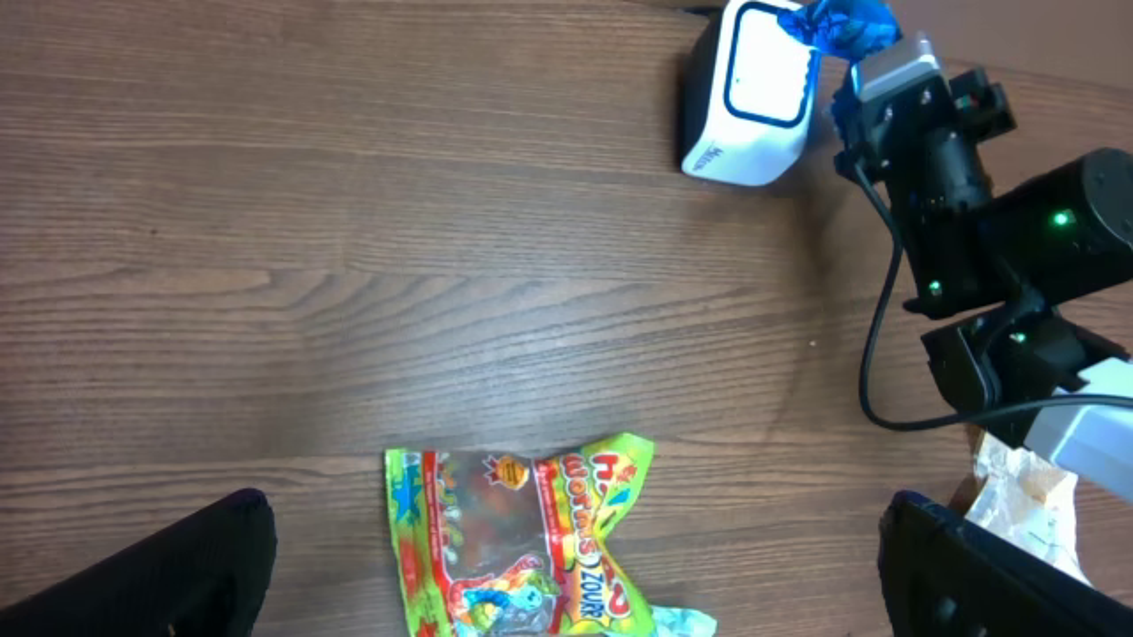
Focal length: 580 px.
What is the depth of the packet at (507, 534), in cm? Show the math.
Real size ≈ 14.1 cm
Edge pixels: (392, 536), (608, 534)
Size in pixels = √((608 − 392)² + (536 − 534)²) = 216 px
Distance from the camera = focal length × real size / size in pixels = 580 × 14.1 / 216 = 37.9 cm
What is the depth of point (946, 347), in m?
0.365
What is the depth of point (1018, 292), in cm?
33.2
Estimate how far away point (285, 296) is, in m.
0.383
